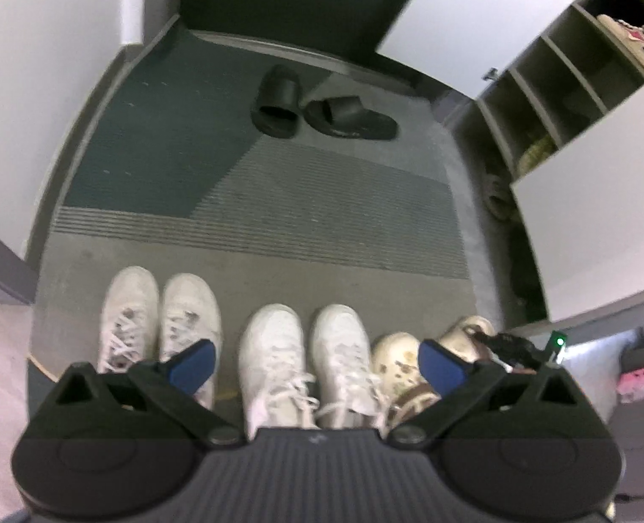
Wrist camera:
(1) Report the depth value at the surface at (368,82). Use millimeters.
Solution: 941 mm
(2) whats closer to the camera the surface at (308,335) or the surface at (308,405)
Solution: the surface at (308,405)
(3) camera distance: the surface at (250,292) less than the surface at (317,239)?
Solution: yes
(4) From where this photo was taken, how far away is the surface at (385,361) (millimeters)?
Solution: 559 mm
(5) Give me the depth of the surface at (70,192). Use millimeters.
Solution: 486 mm
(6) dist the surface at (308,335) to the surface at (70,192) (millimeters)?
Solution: 579 mm
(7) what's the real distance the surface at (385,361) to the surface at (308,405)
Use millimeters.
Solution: 188 mm
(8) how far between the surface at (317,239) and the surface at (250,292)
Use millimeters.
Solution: 181 mm
